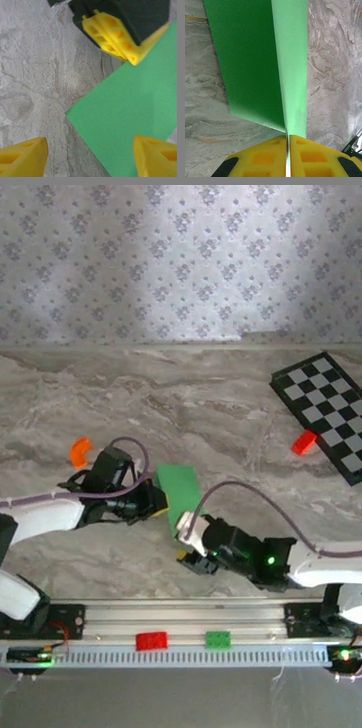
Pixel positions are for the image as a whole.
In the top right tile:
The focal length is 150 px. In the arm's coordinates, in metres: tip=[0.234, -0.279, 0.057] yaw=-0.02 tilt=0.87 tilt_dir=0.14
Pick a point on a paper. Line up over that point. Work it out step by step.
Paper: at (250, 66)
Where the gripper would land: (247, 119)
Gap right in the picture ≈ -0.012 m (measured parallel to the ground, though from here the point appears right of the landing spot)
Gap up in the picture ≈ 0.050 m
Picture right, in the arm's axes = (cos(yaw), sin(yaw)) = (cos(-0.02), sin(-0.02)) = (1.000, -0.020)
Picture up, in the arm's axes = (-sin(yaw), cos(yaw)) = (0.020, 1.000)
Move = gap right × picture right + gap up × picture up = -0.012 × (1.000, -0.020) + 0.050 × (0.020, 1.000) = (-0.011, 0.050) m
New position = tip + move = (0.234, -0.279) + (-0.011, 0.050) = (0.223, -0.229) m
Length of the move = √((-0.011)² + 0.050²) = 0.051 m
Already lined up (within 0.02 m)? 0.051 ≥ 0.02, so no
